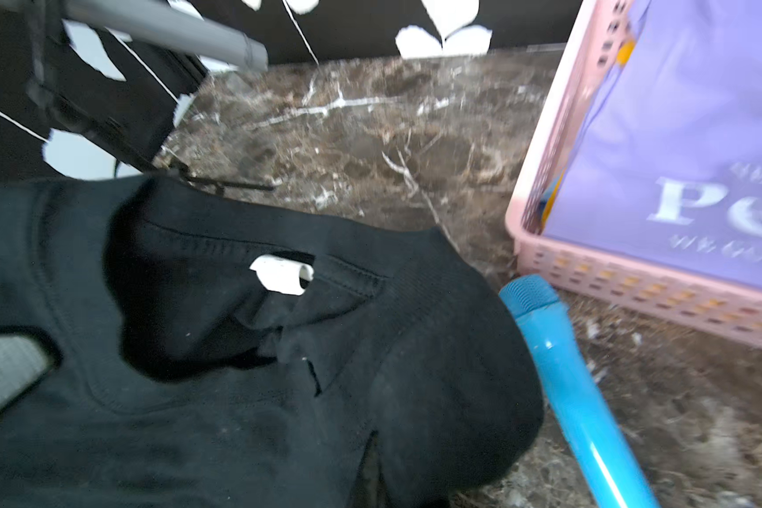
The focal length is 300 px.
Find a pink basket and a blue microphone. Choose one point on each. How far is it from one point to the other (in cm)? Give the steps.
Pink basket: pixel (673, 300), depth: about 20.3 cm
Blue microphone: pixel (612, 471), depth: about 18.7 cm
Difference in the image plane: about 11.3 cm
Depth difference = 20.3 - 18.7 = 1.6 cm
Straight-line distance = sqrt(difference in the image plane^2 + depth difference^2) = sqrt(11.3^2 + 1.6^2) = 11.4 cm
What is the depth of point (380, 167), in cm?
37.8
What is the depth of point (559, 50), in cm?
36.4
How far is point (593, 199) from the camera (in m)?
0.218
